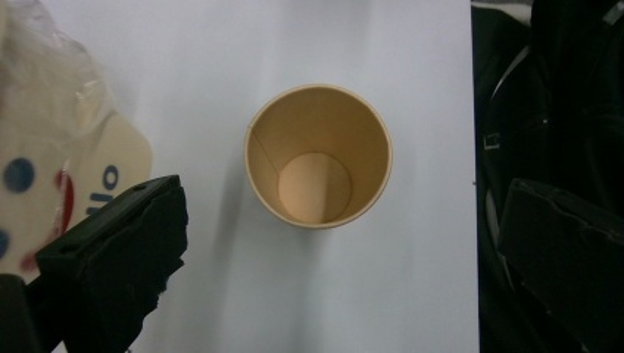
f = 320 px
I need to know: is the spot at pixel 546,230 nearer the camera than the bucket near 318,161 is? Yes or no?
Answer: yes
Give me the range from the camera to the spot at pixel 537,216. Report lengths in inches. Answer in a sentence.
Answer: From the viewpoint of this photo, the spot at pixel 537,216 is 3.1 inches away.
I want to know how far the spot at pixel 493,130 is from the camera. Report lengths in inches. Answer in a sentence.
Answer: The photo places the spot at pixel 493,130 at a depth of 10.6 inches.
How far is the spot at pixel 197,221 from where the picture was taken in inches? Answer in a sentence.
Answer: In this image, the depth of the spot at pixel 197,221 is roughly 8.9 inches.
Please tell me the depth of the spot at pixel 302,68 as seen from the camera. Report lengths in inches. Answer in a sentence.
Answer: Looking through the camera, the spot at pixel 302,68 is about 10.2 inches away.
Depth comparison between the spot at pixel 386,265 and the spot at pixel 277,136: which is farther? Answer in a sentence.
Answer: Comparing how far the spot at pixel 386,265 and the spot at pixel 277,136 are from the camera, the farther is the spot at pixel 386,265.
